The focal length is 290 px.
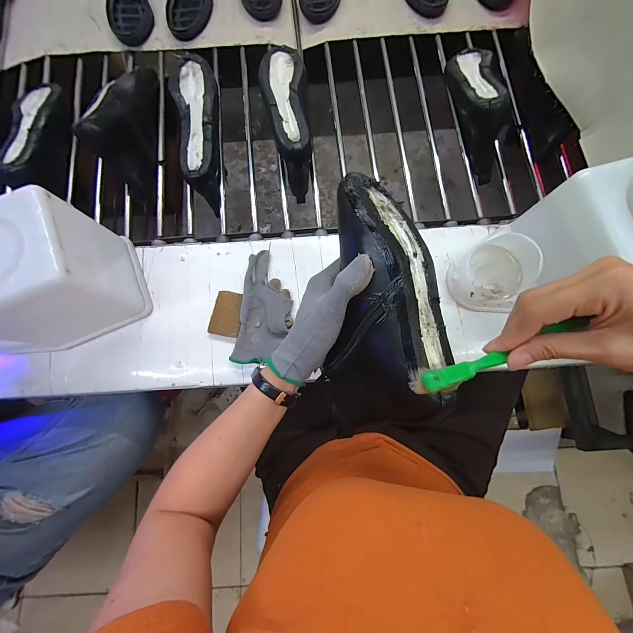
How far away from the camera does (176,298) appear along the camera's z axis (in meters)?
0.462

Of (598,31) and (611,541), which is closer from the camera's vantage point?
(598,31)

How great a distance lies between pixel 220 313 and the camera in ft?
1.477

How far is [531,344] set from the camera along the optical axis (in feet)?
0.667

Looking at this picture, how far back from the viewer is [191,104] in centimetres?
50.0

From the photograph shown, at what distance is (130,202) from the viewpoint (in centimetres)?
54.6

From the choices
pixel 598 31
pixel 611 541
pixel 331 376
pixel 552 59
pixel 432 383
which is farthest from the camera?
pixel 611 541

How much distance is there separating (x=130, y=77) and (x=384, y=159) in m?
0.560

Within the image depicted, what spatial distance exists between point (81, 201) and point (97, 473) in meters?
0.508

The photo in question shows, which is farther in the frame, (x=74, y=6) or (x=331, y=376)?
(x=74, y=6)

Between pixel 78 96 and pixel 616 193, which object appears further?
pixel 78 96

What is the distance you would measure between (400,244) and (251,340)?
0.268 meters

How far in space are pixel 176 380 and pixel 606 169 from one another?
1.978 feet

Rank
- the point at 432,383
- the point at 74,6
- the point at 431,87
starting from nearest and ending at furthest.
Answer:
the point at 432,383, the point at 431,87, the point at 74,6

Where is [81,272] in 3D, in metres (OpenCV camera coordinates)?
(-0.275, -0.051, 0.338)

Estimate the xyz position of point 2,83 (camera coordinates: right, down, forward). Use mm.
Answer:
(-668, -497, 616)

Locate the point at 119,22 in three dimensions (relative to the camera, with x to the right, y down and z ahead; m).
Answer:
(-0.422, -0.627, 0.618)

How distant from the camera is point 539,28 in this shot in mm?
458

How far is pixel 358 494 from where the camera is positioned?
0.226 metres

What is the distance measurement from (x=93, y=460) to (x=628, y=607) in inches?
69.09

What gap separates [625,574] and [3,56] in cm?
235.9

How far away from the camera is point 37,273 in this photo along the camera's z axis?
315 millimetres

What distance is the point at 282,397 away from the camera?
28.0 centimetres
